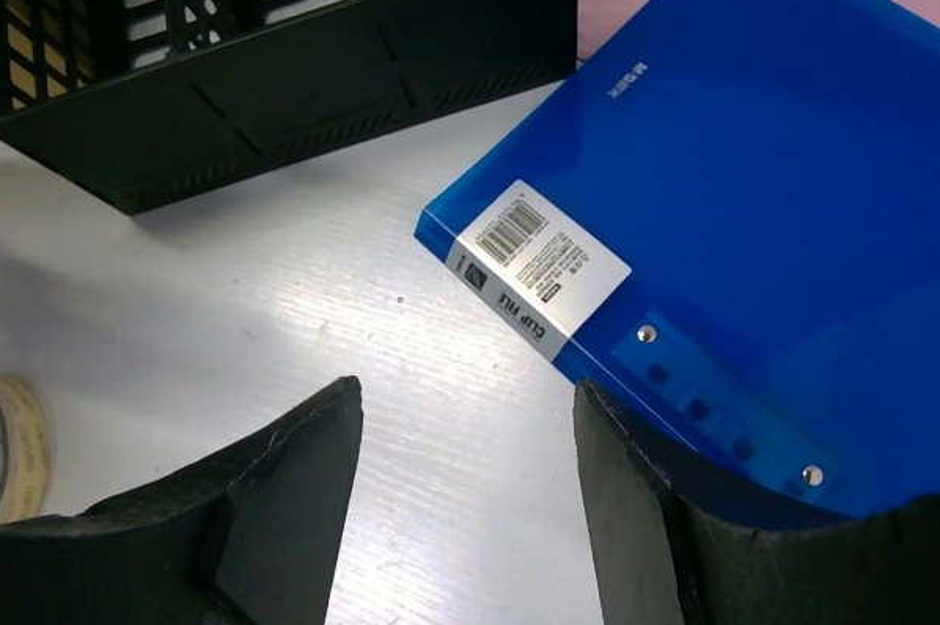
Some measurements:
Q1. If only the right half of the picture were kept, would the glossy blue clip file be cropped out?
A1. No.

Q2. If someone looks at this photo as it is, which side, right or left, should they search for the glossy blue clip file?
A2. Right.

